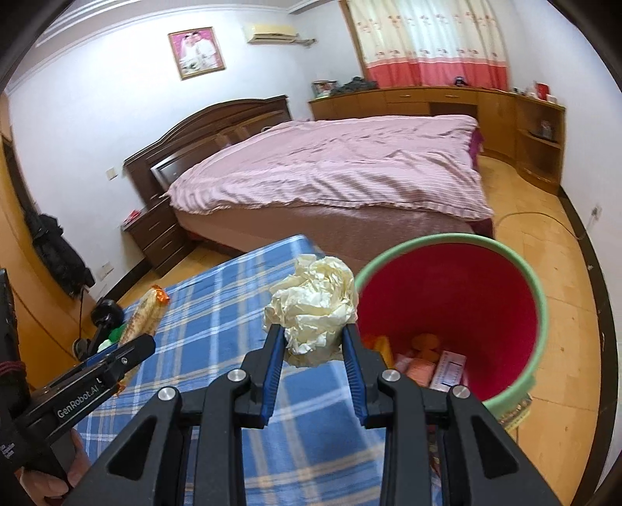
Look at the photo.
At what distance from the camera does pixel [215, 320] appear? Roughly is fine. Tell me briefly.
Relative to the camera, pixel [215, 320] sits at a depth of 13 in.
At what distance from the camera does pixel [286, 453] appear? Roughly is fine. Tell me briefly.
Relative to the camera, pixel [286, 453] sits at a depth of 7 in.
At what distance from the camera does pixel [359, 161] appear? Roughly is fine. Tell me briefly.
Relative to the camera, pixel [359, 161] sits at a depth of 34 in.
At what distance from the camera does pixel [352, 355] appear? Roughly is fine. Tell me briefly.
Relative to the camera, pixel [352, 355] sits at a depth of 4 in.
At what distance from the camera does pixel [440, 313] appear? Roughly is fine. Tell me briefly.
Relative to the camera, pixel [440, 313] sits at a depth of 14 in.
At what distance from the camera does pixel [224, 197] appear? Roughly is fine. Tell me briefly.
Relative to the camera, pixel [224, 197] sits at a depth of 44 in.
